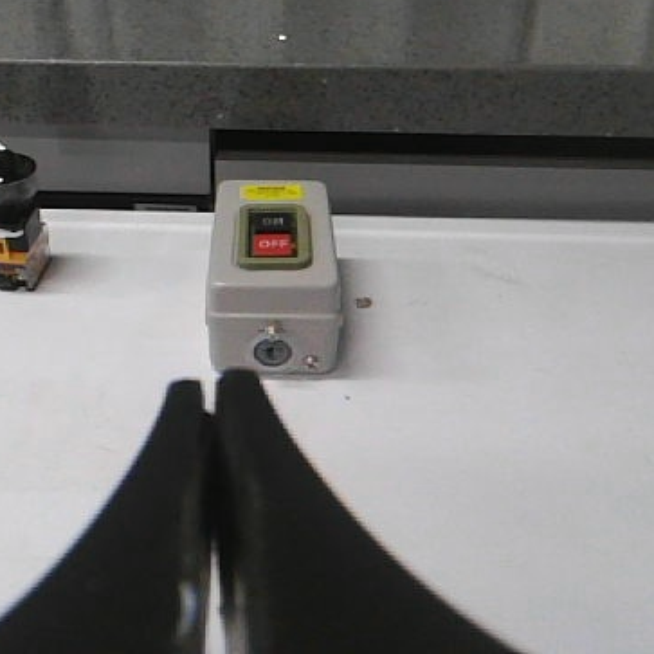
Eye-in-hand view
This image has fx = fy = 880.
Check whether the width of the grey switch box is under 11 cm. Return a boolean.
true

